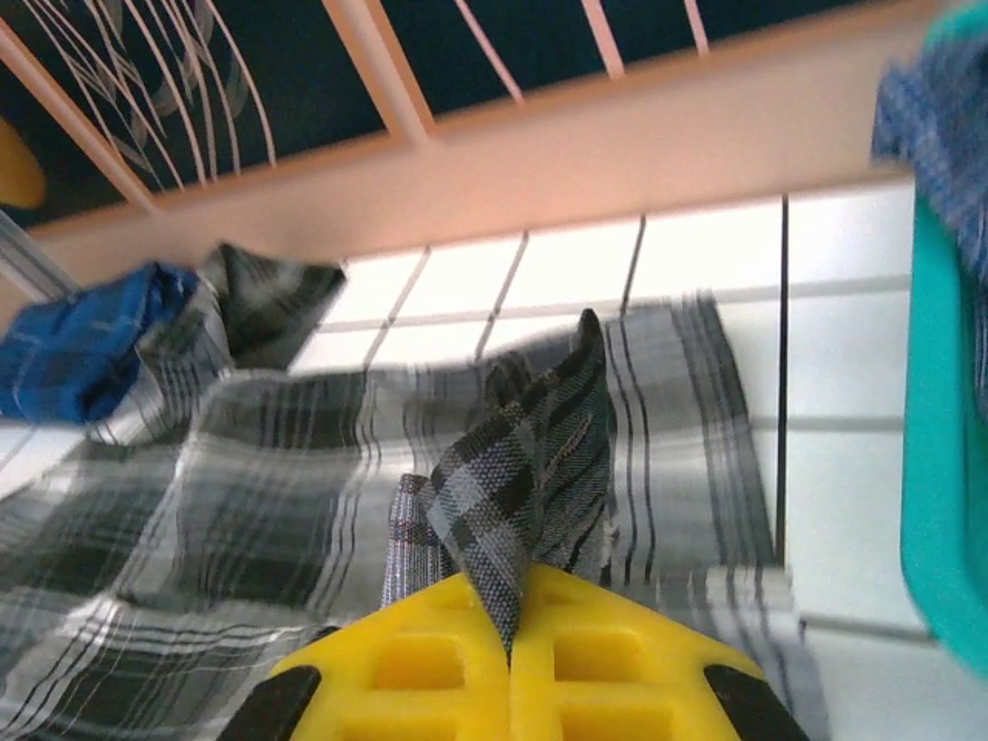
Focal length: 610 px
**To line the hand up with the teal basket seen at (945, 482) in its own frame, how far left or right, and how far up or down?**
Right: 118 millimeters, then down: 24 millimeters.

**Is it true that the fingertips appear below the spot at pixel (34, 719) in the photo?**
No.

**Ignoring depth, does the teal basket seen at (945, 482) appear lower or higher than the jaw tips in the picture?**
Higher.

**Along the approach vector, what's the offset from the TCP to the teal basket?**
Roughly 63 millimeters.

